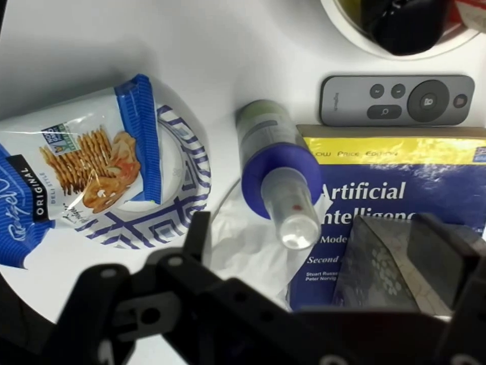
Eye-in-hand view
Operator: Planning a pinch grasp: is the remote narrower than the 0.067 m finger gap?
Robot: Yes.
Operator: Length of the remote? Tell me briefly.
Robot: 0.139 m or so.
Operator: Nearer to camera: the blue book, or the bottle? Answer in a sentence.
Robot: The bottle is nearer the lens.
